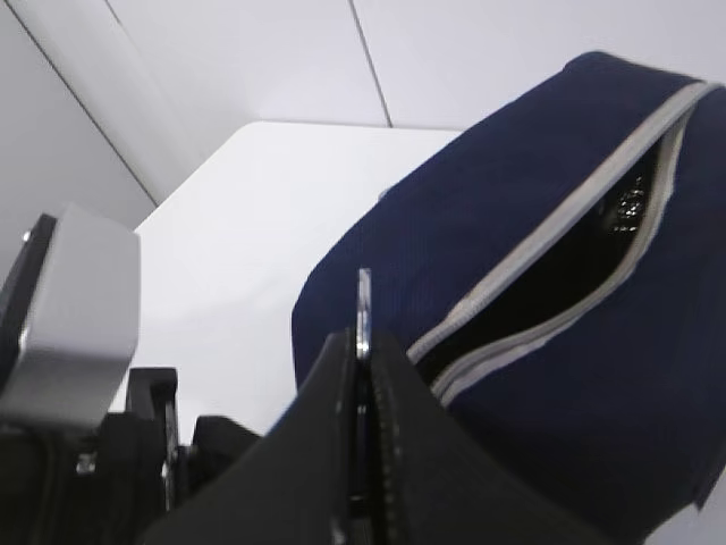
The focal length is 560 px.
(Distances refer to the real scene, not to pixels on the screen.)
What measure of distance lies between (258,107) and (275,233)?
0.275 meters

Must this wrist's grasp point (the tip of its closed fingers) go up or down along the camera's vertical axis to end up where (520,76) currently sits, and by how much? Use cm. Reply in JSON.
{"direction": "up", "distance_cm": 19.6}

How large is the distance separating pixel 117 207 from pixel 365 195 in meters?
0.807

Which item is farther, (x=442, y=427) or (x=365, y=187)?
(x=365, y=187)

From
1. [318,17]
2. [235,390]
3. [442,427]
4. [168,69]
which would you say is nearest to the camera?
[442,427]

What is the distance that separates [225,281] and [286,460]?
519 millimetres

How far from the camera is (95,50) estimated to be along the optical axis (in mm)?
916

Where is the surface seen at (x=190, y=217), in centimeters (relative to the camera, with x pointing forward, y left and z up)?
(68.5, 21.6, 4.2)

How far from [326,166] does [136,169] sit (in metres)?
0.686

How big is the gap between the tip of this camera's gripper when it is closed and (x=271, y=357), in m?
0.370

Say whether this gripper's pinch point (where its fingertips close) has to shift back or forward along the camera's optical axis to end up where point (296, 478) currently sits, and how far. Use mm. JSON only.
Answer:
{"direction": "back", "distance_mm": 53}

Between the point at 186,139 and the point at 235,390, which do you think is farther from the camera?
the point at 186,139

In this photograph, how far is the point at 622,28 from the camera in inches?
18.25

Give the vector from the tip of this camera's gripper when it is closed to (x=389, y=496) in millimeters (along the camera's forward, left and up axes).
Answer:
(-55, -4, -3)

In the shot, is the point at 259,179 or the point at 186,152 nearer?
the point at 259,179

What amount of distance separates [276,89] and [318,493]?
73.6 cm

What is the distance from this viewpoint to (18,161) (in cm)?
101.9

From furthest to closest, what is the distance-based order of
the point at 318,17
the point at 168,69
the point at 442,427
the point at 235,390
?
the point at 168,69 → the point at 318,17 → the point at 235,390 → the point at 442,427

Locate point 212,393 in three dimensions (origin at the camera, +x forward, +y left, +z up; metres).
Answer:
(0.471, 0.129, -0.119)

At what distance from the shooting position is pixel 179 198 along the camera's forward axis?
0.729 meters

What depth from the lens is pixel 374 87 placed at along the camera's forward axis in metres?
0.655

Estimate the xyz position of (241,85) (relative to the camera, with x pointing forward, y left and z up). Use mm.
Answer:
(782, 174, 233)

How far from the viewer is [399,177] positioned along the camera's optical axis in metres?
0.603

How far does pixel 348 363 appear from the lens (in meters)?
0.101

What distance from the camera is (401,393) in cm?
9.0

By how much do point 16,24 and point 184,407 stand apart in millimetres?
853

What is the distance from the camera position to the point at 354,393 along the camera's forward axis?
96 millimetres
